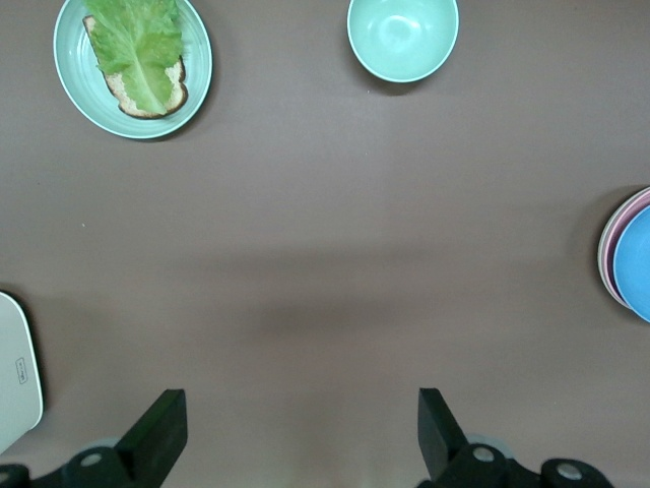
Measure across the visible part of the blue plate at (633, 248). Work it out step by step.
True span: about 13.0 cm
Opposite edges: (631, 220), (631, 309)
Span in the image = 309 - 220 = 89 px
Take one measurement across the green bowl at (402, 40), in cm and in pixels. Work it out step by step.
True span: about 12.9 cm
Opposite edges: (349, 41), (455, 41)
Span in the image = 455 - 349 = 106 px
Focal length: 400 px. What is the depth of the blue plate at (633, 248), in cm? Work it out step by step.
Distance = focal length * true span / span in the image = 400 * 13.0 / 89 = 58.4 cm
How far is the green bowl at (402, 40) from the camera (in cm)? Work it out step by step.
Distance = focal length * true span / span in the image = 400 * 12.9 / 106 = 48.7 cm
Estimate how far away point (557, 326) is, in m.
0.60
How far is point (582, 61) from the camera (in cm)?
53.1
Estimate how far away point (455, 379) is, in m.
0.62
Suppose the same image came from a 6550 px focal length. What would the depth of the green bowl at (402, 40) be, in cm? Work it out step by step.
Distance = focal length * true span / span in the image = 6550 * 12.9 / 106 = 797.1 cm
